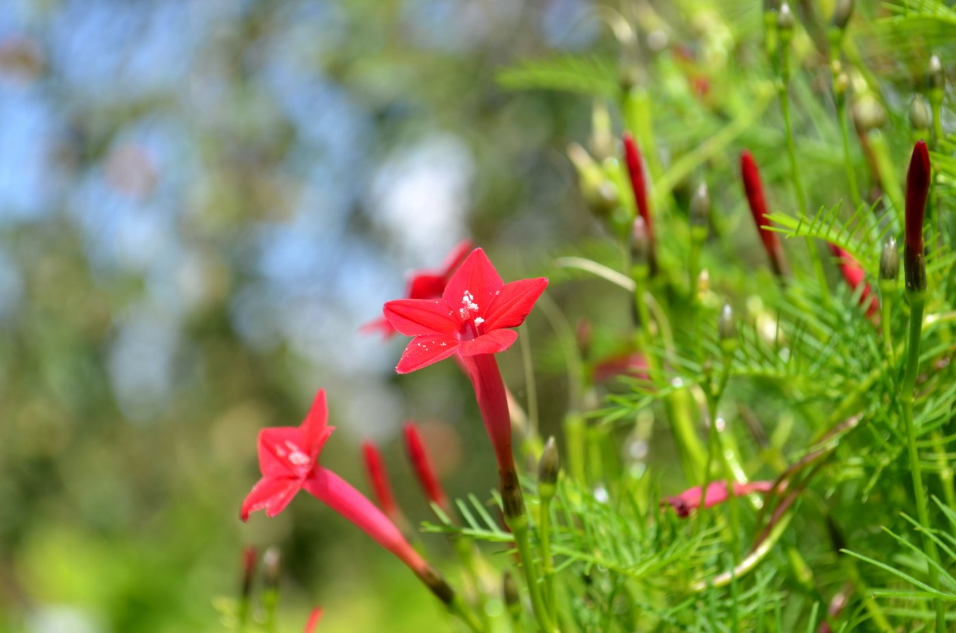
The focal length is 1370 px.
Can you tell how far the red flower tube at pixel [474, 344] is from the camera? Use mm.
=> 171
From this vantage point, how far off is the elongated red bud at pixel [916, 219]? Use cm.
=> 16.8
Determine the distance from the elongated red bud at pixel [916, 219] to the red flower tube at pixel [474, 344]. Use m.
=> 0.056
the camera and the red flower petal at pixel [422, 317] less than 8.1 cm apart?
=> no
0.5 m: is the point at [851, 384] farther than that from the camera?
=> no
